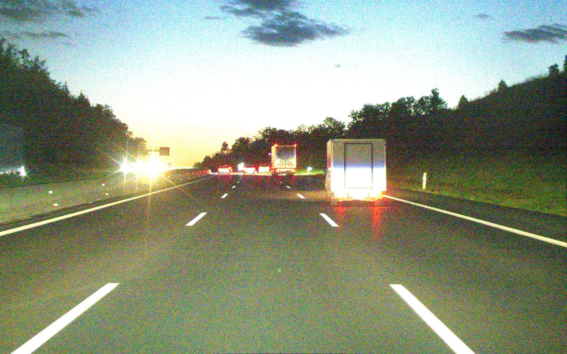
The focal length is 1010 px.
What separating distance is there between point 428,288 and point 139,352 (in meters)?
5.13

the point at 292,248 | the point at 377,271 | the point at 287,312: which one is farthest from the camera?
the point at 292,248

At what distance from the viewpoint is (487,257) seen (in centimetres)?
1619

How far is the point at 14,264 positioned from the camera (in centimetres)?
1483

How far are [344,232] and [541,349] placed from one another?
13.9 m

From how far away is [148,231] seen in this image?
22.0m

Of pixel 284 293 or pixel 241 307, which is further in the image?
pixel 284 293

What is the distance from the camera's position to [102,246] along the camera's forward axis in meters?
18.0

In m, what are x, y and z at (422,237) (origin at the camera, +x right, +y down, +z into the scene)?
(2.84, 1.29, 20.50)

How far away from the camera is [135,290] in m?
11.9

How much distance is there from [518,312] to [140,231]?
12736 mm

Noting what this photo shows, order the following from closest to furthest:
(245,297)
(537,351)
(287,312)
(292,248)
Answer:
(537,351) → (287,312) → (245,297) → (292,248)

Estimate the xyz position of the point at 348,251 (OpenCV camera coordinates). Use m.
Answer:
(1.15, 1.35, 17.62)

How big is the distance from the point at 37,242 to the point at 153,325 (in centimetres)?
988

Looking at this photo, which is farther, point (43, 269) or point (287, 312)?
point (43, 269)

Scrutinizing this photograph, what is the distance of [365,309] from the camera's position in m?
10.5

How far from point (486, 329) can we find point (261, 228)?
14088 millimetres

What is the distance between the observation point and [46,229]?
22.3 meters

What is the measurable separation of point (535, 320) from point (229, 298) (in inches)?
136

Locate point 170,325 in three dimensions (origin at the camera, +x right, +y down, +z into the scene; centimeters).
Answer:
(-105, 143, 953)

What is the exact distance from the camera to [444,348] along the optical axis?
8373 millimetres

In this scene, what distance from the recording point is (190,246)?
18675 millimetres

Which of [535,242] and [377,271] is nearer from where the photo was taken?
[377,271]
